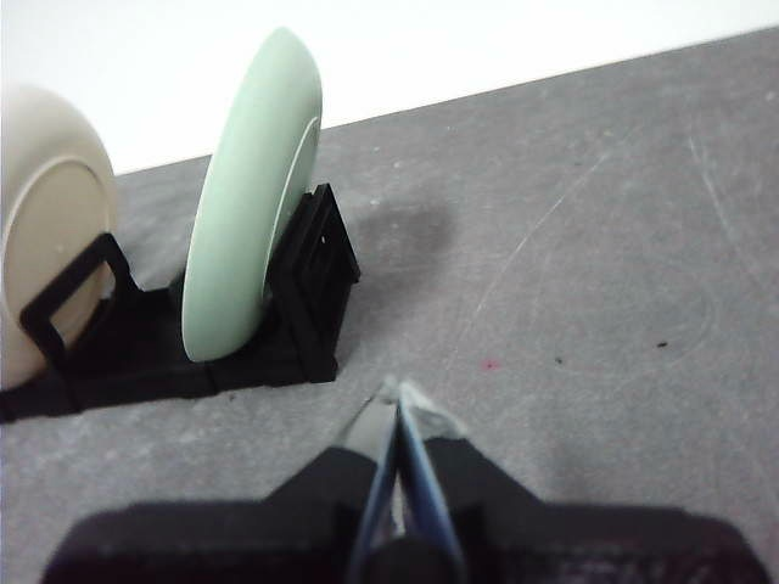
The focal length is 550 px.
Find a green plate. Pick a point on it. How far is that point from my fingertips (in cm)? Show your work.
Where the fingertips would meet: at (398, 396), depth ≈ 13.4 cm
Green plate: at (258, 177), depth ≈ 24.8 cm
Ahead = object depth - fingertip depth = 24.8 - 13.4 = 11.4 cm
Right of the fingertips ≈ -6.3 cm
Down from the fingertips ≈ -7.7 cm
Distance = √(ahead² + right² + down²) = √(11.4² + (-6.3)² + (-7.7)²) = 15.1 cm
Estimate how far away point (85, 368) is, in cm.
37.9
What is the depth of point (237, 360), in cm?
32.8
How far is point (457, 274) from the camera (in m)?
0.391
